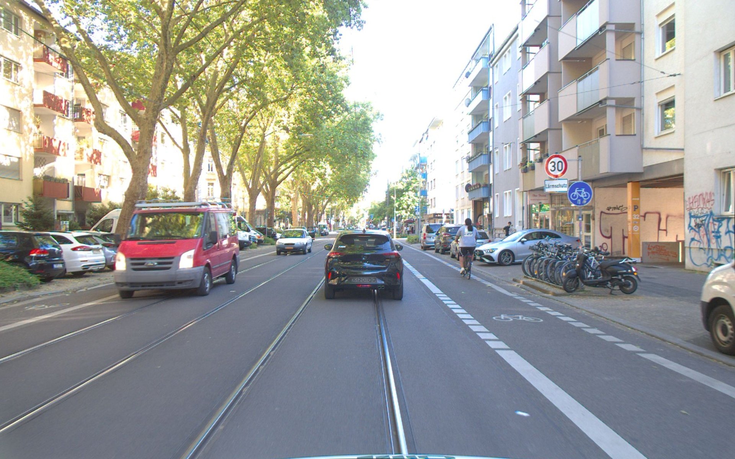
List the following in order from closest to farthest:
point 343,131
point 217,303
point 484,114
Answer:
point 217,303 < point 484,114 < point 343,131

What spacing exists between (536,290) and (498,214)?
3417 cm

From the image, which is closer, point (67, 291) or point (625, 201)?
point (67, 291)

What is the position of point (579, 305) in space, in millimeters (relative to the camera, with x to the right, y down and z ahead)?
(4410, 1626, 13211)

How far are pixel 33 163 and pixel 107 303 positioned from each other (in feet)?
104

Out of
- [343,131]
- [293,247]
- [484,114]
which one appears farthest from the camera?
[343,131]

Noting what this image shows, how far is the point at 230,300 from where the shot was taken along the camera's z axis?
12.9 meters

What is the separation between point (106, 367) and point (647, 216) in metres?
27.8

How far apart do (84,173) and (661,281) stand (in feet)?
144

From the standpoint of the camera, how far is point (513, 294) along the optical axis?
1543 centimetres

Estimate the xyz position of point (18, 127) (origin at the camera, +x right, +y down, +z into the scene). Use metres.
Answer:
(-21.83, -5.78, 38.04)

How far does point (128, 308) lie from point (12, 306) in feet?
11.5

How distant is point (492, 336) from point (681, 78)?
644 inches

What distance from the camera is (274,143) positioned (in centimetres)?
7073

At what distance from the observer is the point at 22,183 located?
125 ft

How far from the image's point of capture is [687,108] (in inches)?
810

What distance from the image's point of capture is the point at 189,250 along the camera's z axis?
45.0ft

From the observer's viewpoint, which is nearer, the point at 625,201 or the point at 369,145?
the point at 625,201

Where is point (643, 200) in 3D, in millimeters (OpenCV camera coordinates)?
(12847, -1136, 29412)

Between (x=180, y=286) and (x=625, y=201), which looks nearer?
(x=180, y=286)

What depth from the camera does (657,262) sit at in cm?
2449

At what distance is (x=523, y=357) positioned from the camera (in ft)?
24.8

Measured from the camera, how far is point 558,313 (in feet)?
39.1
